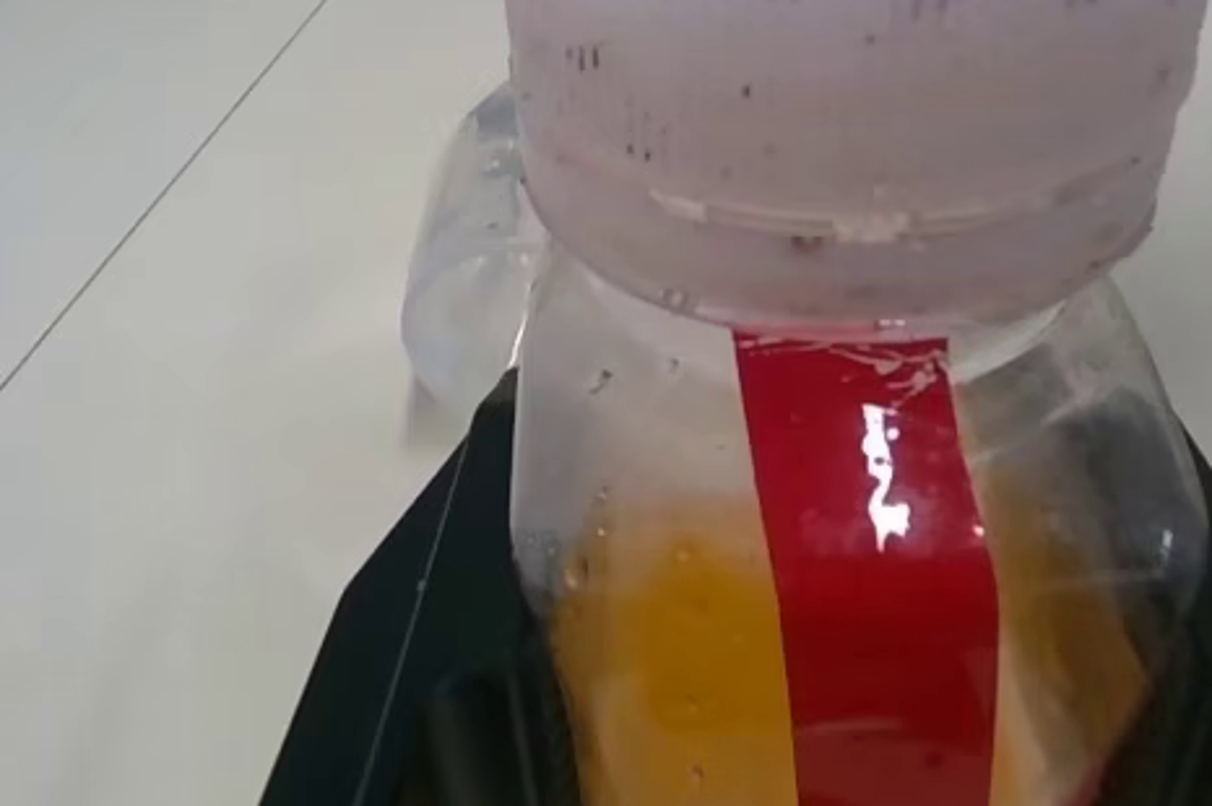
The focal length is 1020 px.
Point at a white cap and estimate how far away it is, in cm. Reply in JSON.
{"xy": [807, 107], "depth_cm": 5.3}
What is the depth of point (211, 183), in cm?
31.4
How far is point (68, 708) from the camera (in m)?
0.18
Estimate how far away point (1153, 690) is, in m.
0.06
